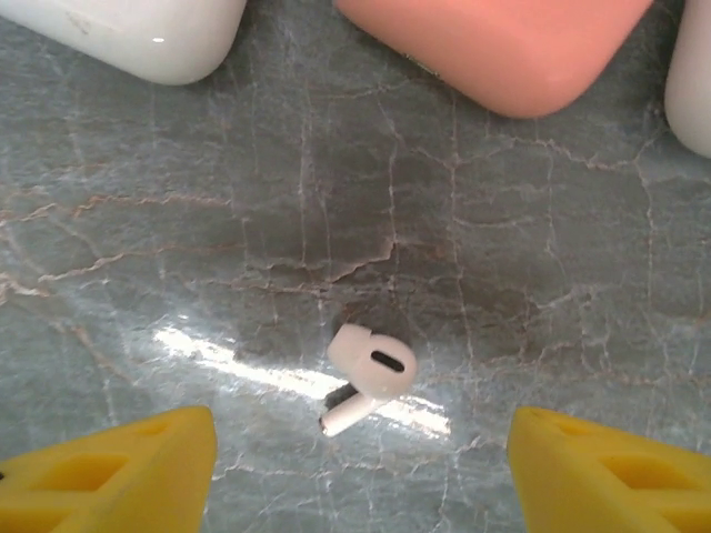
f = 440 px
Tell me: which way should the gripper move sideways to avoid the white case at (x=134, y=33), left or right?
right

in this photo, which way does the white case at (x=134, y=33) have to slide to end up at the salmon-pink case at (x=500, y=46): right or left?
right

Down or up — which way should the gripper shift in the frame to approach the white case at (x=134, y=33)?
up

